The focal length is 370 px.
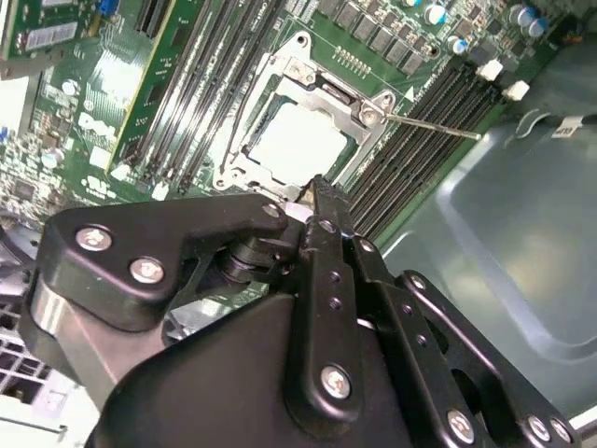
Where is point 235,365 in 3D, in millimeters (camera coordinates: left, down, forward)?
(11, 25, 64)

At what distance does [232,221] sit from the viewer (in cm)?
9.8

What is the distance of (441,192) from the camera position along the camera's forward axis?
23.3 centimetres

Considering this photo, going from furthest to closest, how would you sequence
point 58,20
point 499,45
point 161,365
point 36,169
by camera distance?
point 36,169, point 499,45, point 58,20, point 161,365

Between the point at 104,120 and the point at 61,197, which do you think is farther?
the point at 61,197

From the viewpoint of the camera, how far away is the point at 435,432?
0.063m

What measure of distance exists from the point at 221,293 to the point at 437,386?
61 mm

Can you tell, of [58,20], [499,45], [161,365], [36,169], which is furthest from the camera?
[36,169]

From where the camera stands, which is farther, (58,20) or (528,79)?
(528,79)

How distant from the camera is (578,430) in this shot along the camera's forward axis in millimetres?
117

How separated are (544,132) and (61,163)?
268 mm

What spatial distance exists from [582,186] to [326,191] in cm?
11.1

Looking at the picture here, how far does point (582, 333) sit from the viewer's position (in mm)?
131

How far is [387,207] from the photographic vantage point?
242 millimetres

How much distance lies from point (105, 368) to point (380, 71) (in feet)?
0.612

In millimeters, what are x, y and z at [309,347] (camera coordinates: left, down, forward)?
(-2, 23, 67)

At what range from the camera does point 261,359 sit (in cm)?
6.8

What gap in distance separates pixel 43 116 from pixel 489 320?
251mm

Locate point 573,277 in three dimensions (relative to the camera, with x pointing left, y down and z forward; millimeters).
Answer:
(-108, 22, 143)

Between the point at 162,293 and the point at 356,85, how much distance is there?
0.168m

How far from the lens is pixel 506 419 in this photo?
0.266 ft

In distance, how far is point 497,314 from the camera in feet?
0.536

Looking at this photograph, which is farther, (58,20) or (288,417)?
(58,20)
